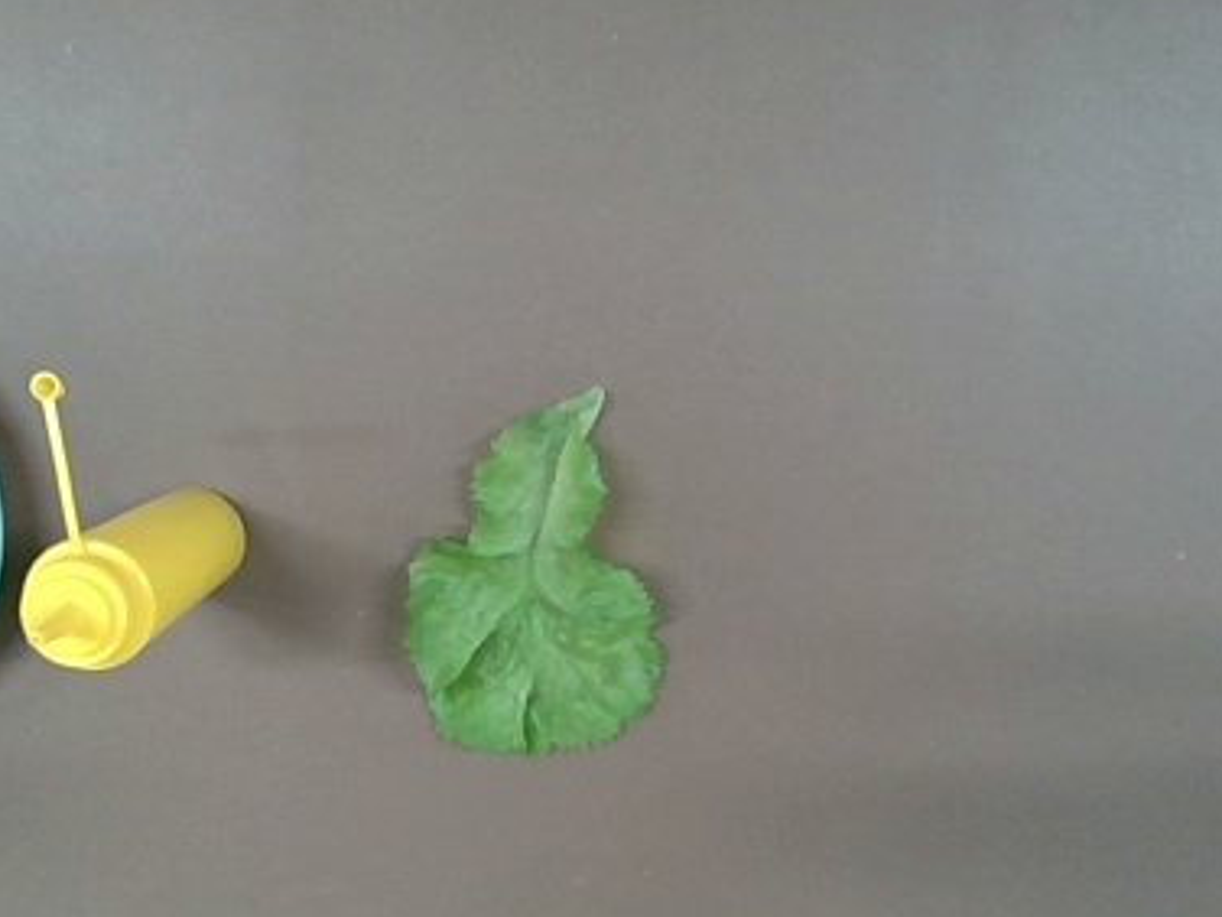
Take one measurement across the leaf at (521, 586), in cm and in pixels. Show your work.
Physical span: about 13.9 cm
Opposite edges: (489, 454), (560, 745)
Span in pixels = sqrt((560 - 489)^2 + (745 - 454)^2) = 300 px
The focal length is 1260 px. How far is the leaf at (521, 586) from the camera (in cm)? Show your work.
Depth = focal length * physical span / span in pixels = 1260 * 13.9 / 300 = 58.4 cm
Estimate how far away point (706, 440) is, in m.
0.566
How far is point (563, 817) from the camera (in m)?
0.598
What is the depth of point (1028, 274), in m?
0.549
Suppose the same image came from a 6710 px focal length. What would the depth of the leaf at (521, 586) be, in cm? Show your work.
Depth = focal length * physical span / span in pixels = 6710 * 13.9 / 300 = 310.9 cm
